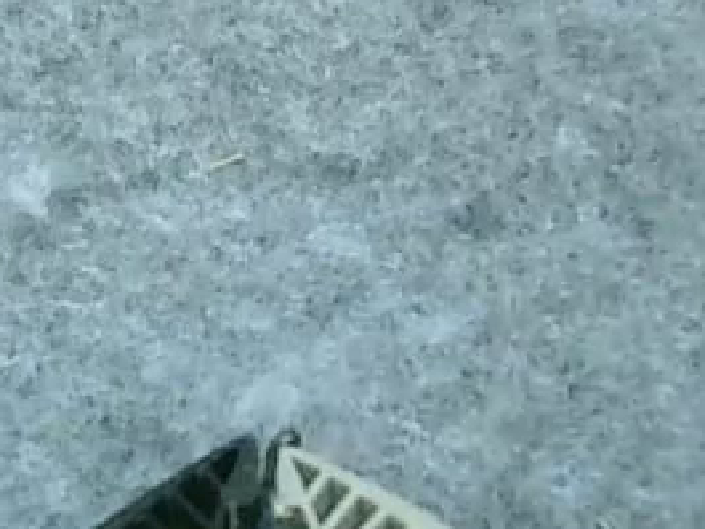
[request] How far off is the spot at pixel (x=264, y=445) from whoever took this picture? Tell me briefly.
[reply] Somewhere near 134 millimeters.
[request] is the spot at pixel (x=626, y=413) closer than 60 millimeters to the camera
Write 1 for yes and 0 for no.
[reply] 0
[request] Need depth of the spot at pixel (x=541, y=330) from the camera. Tell me briefly.
[reply] It's about 131 millimeters away.
[request] Estimate the distance from the camera to the spot at pixel (x=554, y=123). Tell me briefly.
[reply] Close to 133 millimeters.
[request] quick q: the spot at pixel (x=336, y=349) under 250 millimeters from the cam? Write 1 for yes and 0 for no.
[reply] 1
